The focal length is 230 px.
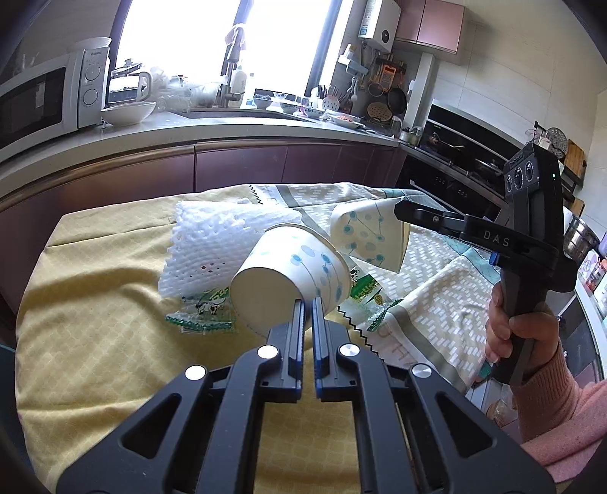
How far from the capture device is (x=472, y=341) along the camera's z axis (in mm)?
237

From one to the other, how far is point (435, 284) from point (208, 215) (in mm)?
317

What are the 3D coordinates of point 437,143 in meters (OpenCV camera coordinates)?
(0.968, -0.747, 1.400)

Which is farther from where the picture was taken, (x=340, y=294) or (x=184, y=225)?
(x=184, y=225)

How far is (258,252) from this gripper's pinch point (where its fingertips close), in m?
0.04

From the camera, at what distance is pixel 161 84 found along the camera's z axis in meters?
0.68

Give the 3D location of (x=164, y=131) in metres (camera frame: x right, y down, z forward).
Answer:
(-0.336, -0.270, 0.432)

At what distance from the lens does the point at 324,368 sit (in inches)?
2.88

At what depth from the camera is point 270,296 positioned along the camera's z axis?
0.415 feet

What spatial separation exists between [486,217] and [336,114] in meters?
1.18

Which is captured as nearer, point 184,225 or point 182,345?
point 182,345

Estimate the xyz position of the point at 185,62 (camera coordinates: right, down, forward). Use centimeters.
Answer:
(-60.2, -91.7, 78.1)

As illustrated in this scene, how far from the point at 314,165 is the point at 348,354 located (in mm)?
937

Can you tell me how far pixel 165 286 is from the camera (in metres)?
0.17

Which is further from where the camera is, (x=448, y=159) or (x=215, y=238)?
(x=448, y=159)

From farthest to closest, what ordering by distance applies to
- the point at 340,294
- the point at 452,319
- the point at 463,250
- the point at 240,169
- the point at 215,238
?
the point at 240,169, the point at 463,250, the point at 452,319, the point at 215,238, the point at 340,294

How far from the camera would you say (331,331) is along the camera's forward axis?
94 mm

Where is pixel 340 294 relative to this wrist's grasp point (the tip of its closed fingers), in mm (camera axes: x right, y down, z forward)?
(24, -2, 26)

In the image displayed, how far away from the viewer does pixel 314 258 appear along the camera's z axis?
0.475 feet

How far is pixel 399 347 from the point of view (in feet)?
0.71

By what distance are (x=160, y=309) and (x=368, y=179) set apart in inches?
55.25

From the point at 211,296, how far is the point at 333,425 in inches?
5.55

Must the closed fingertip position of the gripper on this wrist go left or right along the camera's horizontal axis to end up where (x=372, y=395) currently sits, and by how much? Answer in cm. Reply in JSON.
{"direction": "right", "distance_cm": 2.0}

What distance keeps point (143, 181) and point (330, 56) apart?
1.62 metres

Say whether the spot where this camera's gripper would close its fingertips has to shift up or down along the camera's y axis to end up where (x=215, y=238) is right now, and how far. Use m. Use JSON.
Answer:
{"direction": "up", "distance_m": 0.041}

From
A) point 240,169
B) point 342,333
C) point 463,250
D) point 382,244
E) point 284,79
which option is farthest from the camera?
point 284,79

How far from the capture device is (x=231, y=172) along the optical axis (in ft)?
2.15
